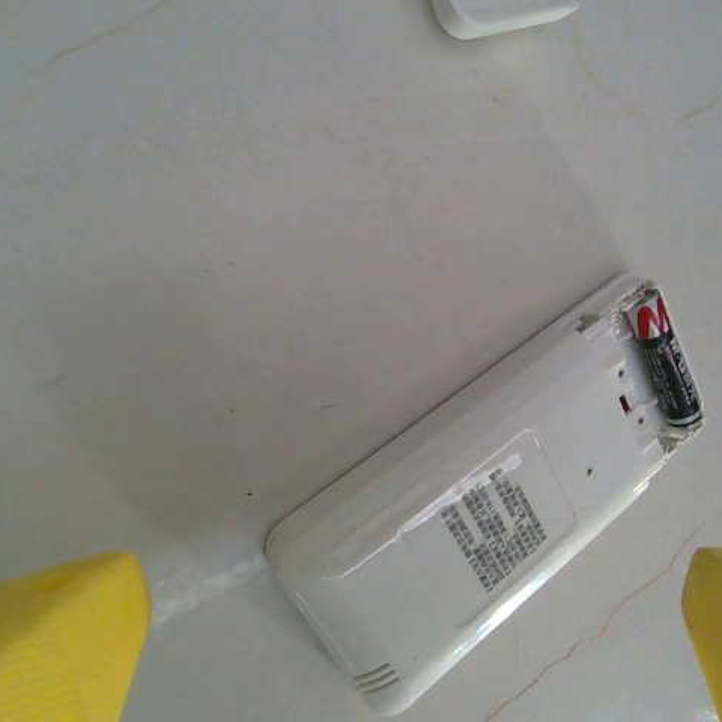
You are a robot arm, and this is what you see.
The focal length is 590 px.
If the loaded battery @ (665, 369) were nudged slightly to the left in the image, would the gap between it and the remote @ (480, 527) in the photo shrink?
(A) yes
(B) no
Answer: A
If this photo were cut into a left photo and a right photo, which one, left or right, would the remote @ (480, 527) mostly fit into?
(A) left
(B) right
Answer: B
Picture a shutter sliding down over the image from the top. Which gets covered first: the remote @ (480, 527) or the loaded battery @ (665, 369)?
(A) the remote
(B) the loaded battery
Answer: B
